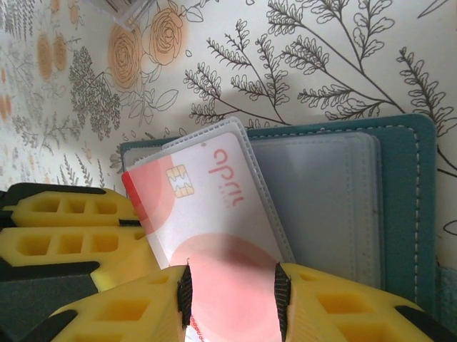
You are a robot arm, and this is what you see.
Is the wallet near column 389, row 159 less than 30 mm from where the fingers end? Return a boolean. False
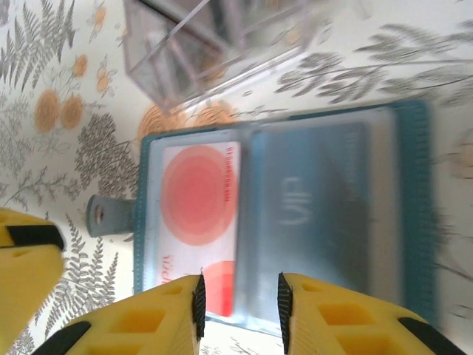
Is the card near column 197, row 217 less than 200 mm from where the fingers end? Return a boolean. True
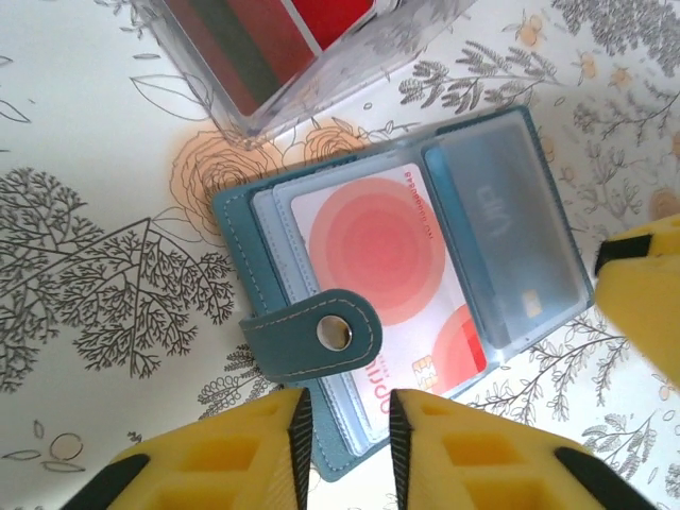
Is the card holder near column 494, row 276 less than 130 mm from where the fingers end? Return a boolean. True
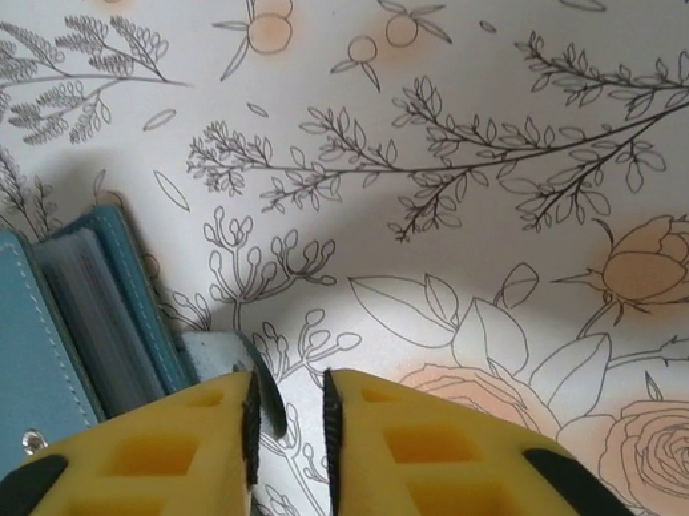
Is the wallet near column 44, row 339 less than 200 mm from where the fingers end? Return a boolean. True
